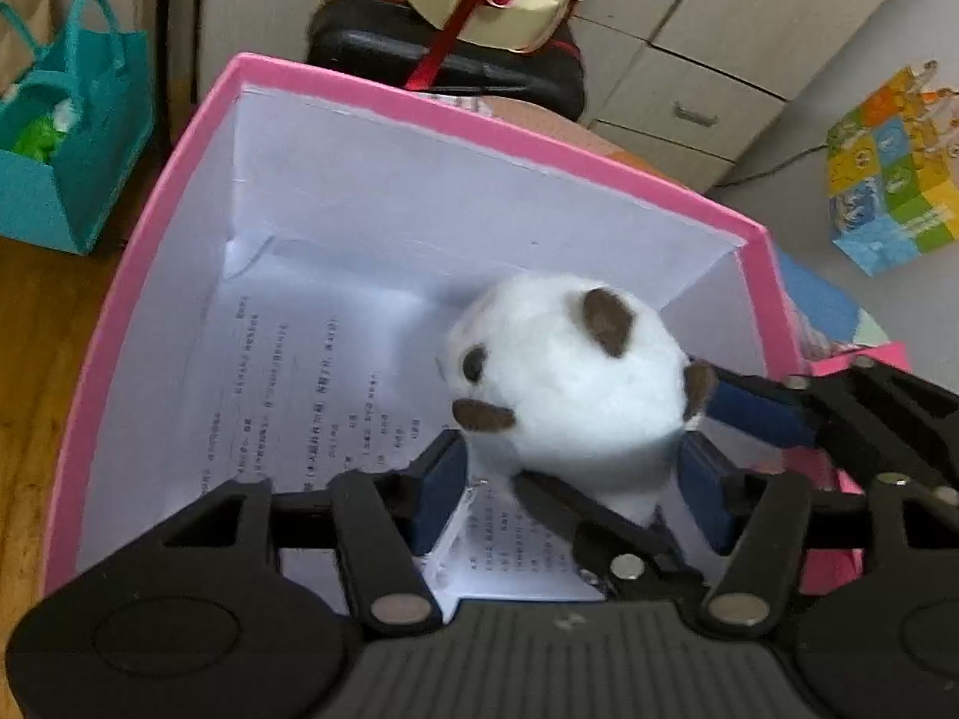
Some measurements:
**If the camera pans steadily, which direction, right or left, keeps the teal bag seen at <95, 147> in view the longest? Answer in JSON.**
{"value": "left"}

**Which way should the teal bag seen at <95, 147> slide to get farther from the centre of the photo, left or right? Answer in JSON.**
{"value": "left"}

